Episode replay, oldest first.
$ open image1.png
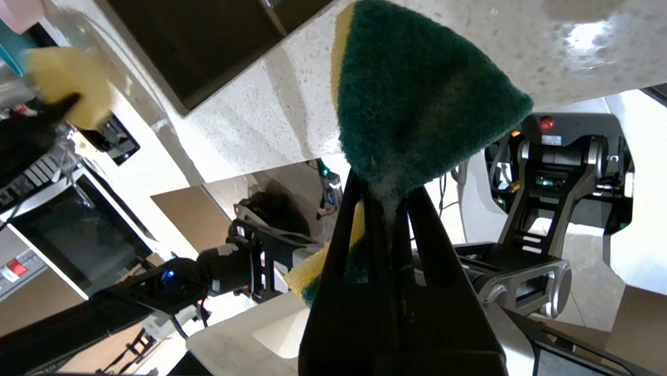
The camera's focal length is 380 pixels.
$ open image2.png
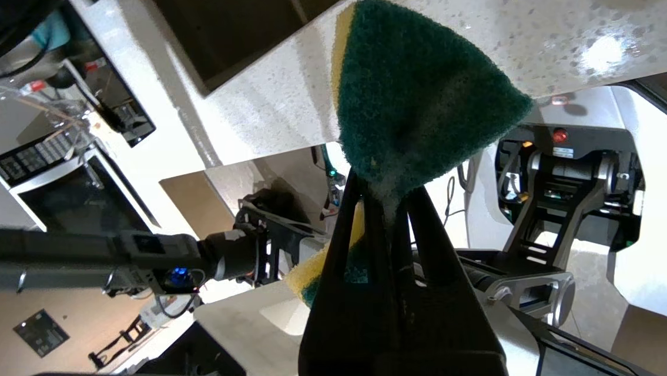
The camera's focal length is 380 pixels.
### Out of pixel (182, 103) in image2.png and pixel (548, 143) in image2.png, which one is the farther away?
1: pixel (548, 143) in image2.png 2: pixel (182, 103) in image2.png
1

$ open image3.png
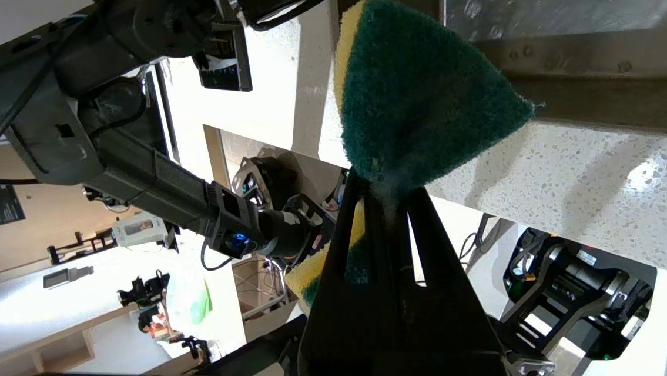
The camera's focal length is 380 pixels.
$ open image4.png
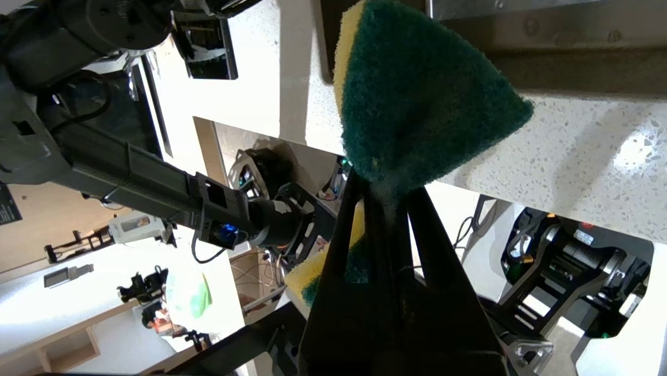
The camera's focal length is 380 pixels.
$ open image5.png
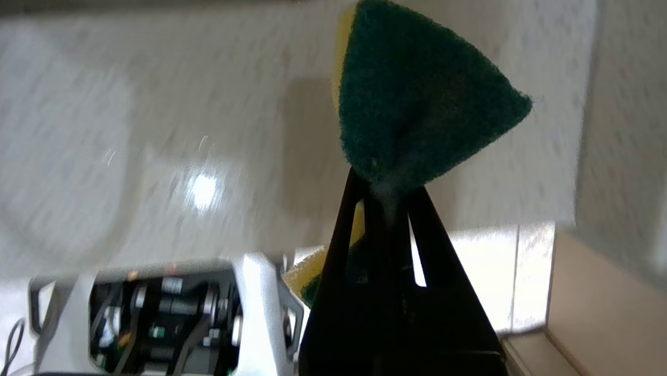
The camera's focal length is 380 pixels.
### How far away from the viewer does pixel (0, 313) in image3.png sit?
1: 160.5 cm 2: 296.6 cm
2

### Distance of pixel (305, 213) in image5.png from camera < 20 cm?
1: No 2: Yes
2

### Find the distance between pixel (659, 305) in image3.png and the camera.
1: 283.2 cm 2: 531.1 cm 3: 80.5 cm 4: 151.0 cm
3

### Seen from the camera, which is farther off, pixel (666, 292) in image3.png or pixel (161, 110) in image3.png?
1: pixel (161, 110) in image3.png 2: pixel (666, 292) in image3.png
1

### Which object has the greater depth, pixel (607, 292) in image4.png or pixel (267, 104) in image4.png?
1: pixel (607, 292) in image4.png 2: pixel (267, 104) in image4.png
1

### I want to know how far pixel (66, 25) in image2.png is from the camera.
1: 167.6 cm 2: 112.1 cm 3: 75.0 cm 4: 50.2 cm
3

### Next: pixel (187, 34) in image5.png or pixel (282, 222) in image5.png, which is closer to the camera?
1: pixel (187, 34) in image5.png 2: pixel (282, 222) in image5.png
1

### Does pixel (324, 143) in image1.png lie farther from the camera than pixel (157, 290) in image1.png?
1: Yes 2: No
2

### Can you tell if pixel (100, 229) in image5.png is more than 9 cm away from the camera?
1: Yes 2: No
1

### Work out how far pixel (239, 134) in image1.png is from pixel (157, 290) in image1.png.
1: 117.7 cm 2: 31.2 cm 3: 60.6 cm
2

